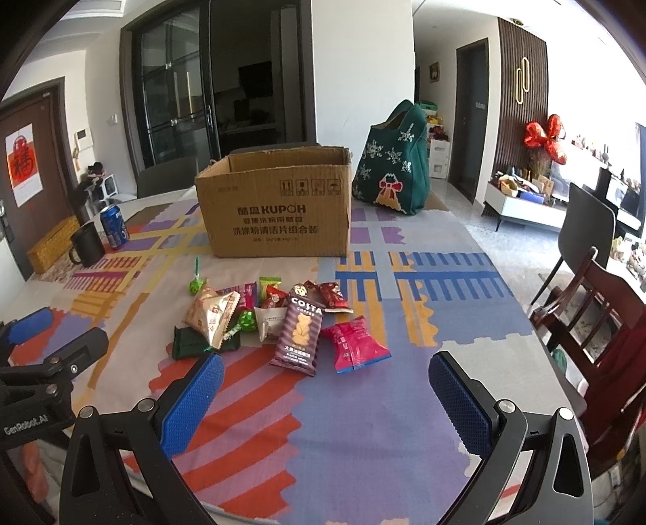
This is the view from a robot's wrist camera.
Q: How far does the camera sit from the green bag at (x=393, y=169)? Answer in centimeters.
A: About 44.8 cm
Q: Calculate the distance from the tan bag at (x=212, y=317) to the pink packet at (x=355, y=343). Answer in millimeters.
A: About 149 mm
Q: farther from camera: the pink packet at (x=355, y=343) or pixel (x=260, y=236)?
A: Pixel (x=260, y=236)
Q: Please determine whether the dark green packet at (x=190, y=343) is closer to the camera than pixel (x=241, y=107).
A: Yep
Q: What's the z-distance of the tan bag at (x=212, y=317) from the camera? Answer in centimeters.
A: About 24.1 cm
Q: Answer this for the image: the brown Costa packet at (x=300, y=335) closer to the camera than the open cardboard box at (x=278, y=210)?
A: Yep
